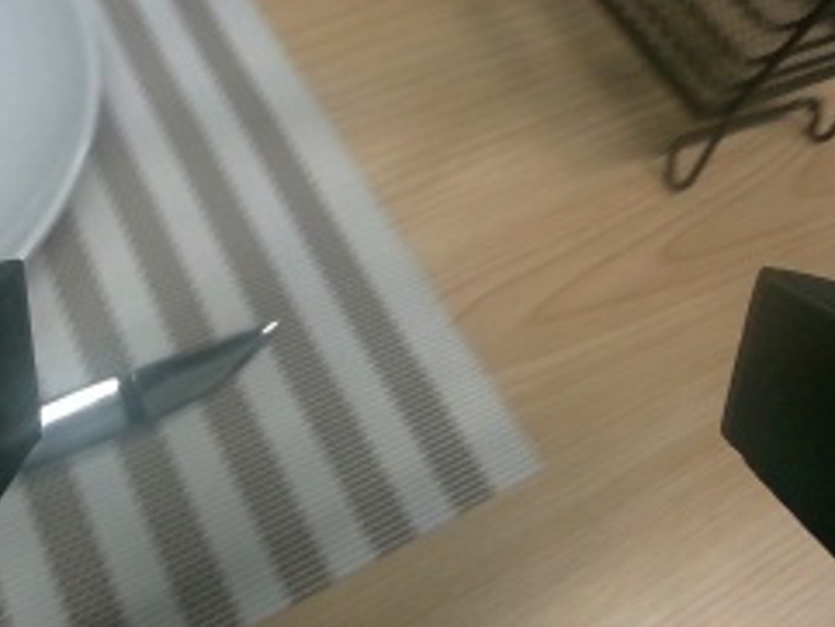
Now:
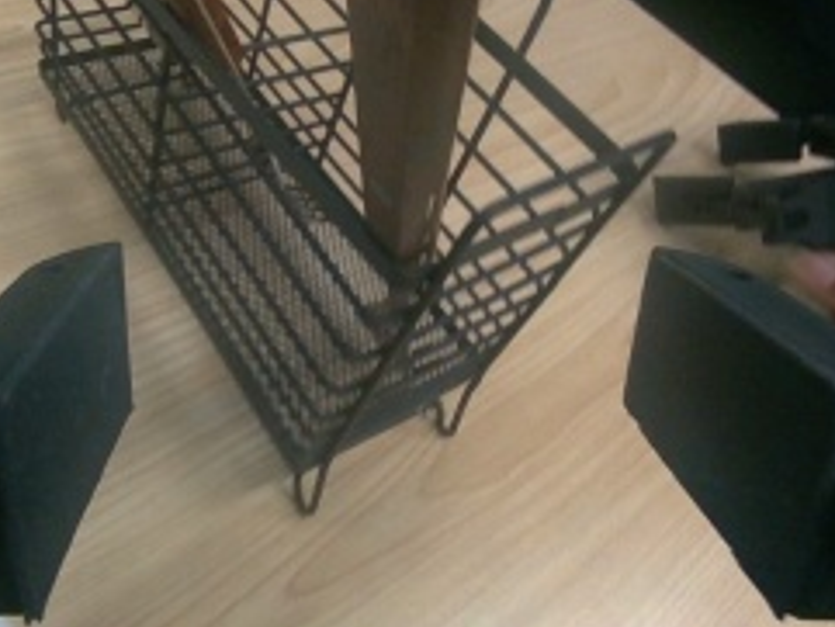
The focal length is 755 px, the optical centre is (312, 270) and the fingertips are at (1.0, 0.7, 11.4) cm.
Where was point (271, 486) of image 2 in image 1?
[639, 163]
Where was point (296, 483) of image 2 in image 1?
[669, 160]
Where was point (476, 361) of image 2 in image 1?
out of view
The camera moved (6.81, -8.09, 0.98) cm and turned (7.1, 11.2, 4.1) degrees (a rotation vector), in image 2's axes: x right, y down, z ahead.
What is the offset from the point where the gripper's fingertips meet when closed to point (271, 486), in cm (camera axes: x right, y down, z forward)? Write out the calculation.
In image 1: (639, 163)
Lens distortion: small
Corrected for the turn = (639, 163) rotated by (-7.1, -11.2, -4.1) degrees = (468, 245)
Shift in y = 245 − 486 = -241 px
Pixels from centre = 245 − 270 = -25 px
Depth = (focal length × move down − pixels from centre × move ahead) ÷ shift = (755 × (-8.09) − (-25) × 0.98) ÷ (-241) = (-6107.95 − (-24.5)) ÷ (-241) = -6083.45 ÷ (-241) = 25.2 cm
Right of the camera = (x − centre x) × depth ÷ focal length = (271 − 312) × 25.2 ÷ 755 = -1.4 cm
Down from the camera = (y − centre y) × depth ÷ focal length = (486 − 270) × 25.2 ÷ 755 = 7.2 cm
Offset = (right, down, depth) − fingertips = (-1.4, 7.2, 25.2) − (1.0, 0.7, 11.4) = (-2.4, 6.5, 13.8) cm
If I closed now, would that point be between the fingertips? no
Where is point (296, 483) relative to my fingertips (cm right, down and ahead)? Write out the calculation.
In image 1: (669, 160)
Lens distortion: small
Corrected for the turn = (669, 160) rotated by (-7.1, -11.2, -4.1) degrees = (494, 240)
Shift in y = 240 − 483 = -243 px
Pixels from centre = 240 − 270 = -30 px
Depth = (focal length × move down − pixels from centre × move ahead) ÷ shift = (755 × (-8.09) − (-30) × 0.98) ÷ (-243) = (-6107.95 − (-29.4)) ÷ (-243) = -6078.55 ÷ (-243) = 25.0 cm
Right of the camera = (x − centre x) × depth ÷ focal length = (296 − 312) × 25.0 ÷ 755 = -0.5 cm
Down from the camera = (y − centre y) × depth ÷ focal length = (483 − 270) × 25.0 ÷ 755 = 7.1 cm
Offset = (right, down, depth) − fingertips = (-0.5, 7.1, 25.0) − (1.0, 0.7, 11.4) = (-1.5, 6.4, 13.6) cm
If I closed now, would that point be between the fingertips? no
